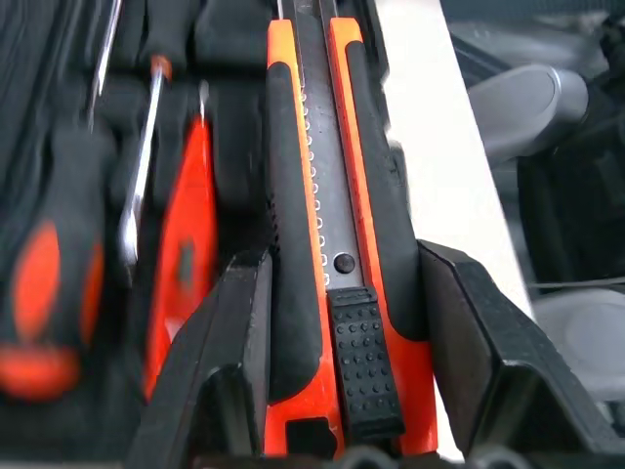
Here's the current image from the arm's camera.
How far off is the orange-and-black utility knife seen at (318,225) from whoever took this picture?
Answer: Approx. 10.0 centimetres
Tell me how far into the scene the spot at (564,304) sits, measured from the camera.
Answer: Approx. 31.6 centimetres
I need to know which is nearer the camera, the spot at (337,131) or the spot at (186,55).
Answer: The spot at (337,131)
Tell me how far into the scene the spot at (223,199) sits, measured from the camera.
Answer: Approx. 14.4 centimetres
What's the distance to the spot at (504,218) from the camera position?
Answer: Approx. 17.7 centimetres
ok so the spot at (252,141) and the spot at (531,101), which one is further away from the camera in this shot
Answer: The spot at (531,101)
